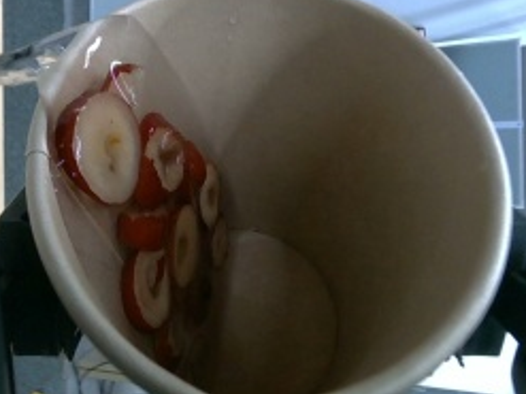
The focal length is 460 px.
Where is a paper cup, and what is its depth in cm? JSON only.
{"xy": [284, 194], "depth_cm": 14.3}
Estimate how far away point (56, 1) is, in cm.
155.1
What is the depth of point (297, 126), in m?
0.123
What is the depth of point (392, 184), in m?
0.096
